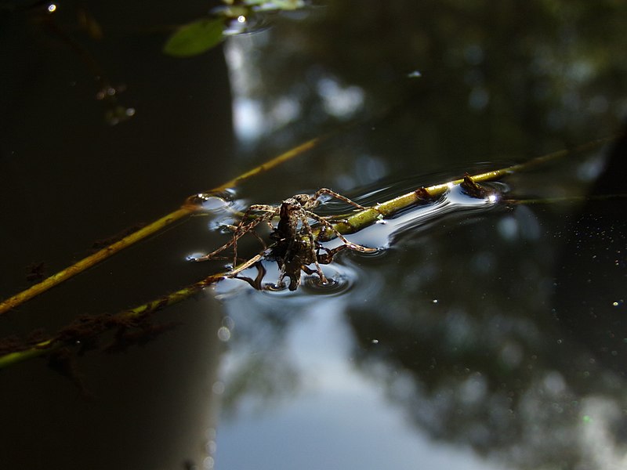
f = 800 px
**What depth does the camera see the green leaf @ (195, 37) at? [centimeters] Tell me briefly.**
Estimated at 22.1 centimetres.

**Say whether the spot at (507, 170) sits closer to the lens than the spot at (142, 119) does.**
Yes.

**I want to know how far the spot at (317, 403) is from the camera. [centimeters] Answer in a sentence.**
That's 13.7 centimetres.

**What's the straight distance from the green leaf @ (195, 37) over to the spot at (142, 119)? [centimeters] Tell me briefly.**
Close to 3.2 centimetres.

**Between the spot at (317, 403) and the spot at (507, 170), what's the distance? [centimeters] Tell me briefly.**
Around 7.0 centimetres.

